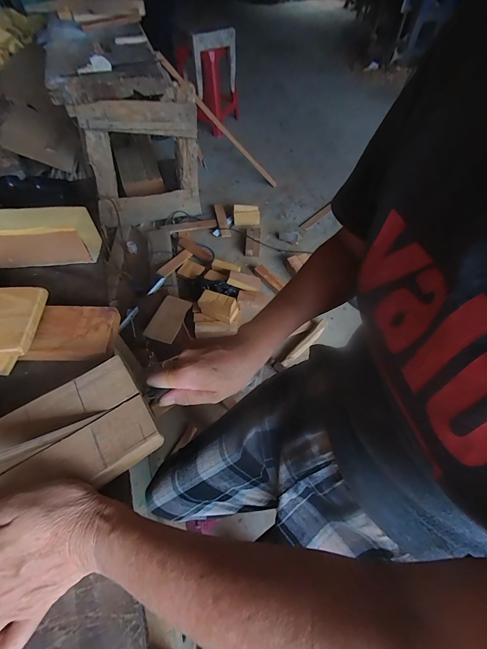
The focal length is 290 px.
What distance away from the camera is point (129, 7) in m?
1.450

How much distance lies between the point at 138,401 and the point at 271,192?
1780mm

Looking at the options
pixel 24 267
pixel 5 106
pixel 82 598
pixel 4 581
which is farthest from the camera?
pixel 5 106

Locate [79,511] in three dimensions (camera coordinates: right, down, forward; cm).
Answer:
(-12.2, 13.9, 21.9)

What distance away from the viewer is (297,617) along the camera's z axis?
0.520ft

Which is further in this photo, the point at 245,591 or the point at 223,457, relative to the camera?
the point at 223,457

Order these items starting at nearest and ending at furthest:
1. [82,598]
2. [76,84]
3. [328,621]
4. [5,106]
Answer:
[328,621], [82,598], [76,84], [5,106]

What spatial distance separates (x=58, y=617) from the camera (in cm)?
23.0

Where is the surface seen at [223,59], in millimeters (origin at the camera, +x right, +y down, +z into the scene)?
(-127, -1712, 1902)

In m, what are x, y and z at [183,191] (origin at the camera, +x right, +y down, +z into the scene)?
(-0.308, -0.681, 1.508)

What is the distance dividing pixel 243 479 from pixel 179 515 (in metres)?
0.131

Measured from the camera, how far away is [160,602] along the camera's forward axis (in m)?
0.183

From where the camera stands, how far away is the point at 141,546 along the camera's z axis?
19.8 centimetres

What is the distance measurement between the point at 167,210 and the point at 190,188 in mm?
163

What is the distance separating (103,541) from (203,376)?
5.99 inches

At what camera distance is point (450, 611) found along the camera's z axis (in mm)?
141

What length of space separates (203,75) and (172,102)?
97.8 cm

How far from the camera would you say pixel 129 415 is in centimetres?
27.7

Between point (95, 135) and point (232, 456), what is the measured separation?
135.2 centimetres

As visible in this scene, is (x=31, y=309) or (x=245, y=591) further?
(x=31, y=309)

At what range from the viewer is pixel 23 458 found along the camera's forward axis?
257 millimetres

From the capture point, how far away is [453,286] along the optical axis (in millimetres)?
165

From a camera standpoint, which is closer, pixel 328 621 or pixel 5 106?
pixel 328 621
